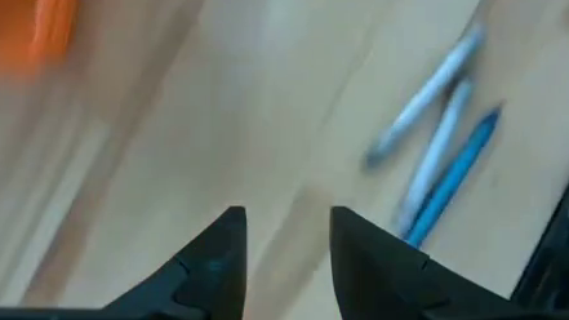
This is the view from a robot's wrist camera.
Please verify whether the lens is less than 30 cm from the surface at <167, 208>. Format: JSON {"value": true}
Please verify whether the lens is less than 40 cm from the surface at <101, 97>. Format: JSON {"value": true}
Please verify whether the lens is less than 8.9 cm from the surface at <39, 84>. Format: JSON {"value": false}
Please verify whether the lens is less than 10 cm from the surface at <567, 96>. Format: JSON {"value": false}
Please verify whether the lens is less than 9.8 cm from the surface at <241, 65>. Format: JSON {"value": false}
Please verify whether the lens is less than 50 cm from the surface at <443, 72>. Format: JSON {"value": true}
